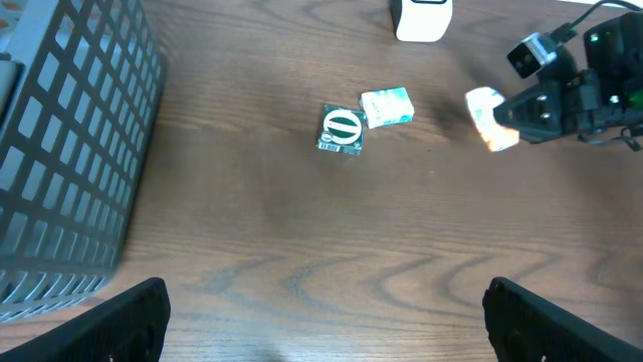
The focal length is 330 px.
Compute the distance between the fingertips and the teal-and-white box located at (387, 106). That's about 43.6 cm.
